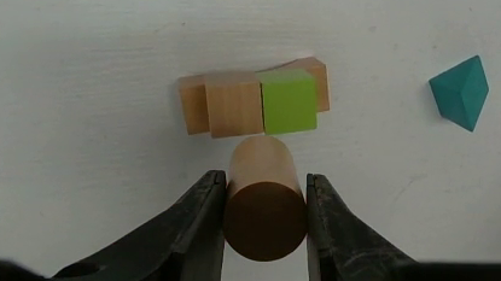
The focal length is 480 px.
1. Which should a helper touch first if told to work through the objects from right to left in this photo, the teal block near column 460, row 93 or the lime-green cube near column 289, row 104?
the teal block
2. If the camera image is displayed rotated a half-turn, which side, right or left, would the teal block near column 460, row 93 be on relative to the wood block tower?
left
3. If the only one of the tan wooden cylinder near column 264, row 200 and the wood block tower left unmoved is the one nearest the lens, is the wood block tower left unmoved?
no
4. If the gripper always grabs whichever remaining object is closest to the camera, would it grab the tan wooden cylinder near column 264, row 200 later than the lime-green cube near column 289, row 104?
no
